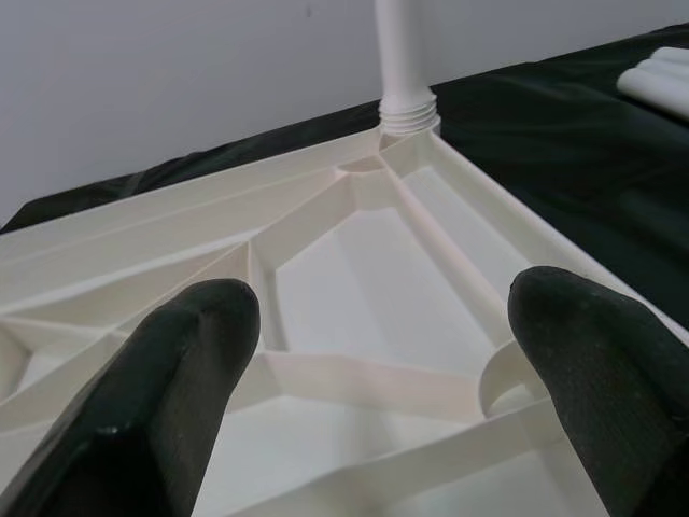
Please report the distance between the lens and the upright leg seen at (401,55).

36.6 cm

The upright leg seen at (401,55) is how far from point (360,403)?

29.5 cm

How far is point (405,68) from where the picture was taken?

37.2 cm

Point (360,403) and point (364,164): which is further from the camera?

Point (364,164)

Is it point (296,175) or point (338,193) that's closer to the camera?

Point (338,193)

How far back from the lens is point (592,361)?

7.3 cm

